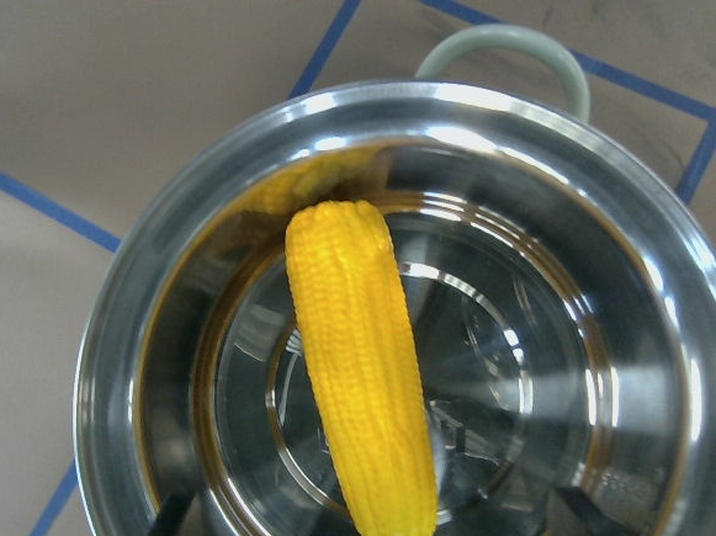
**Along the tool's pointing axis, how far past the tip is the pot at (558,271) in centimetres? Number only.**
9.8

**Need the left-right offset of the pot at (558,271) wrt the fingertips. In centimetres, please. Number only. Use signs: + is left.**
-9.1

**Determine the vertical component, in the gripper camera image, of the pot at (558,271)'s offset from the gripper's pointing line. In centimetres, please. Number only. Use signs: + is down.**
-5.9

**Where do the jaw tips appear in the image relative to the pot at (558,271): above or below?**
below

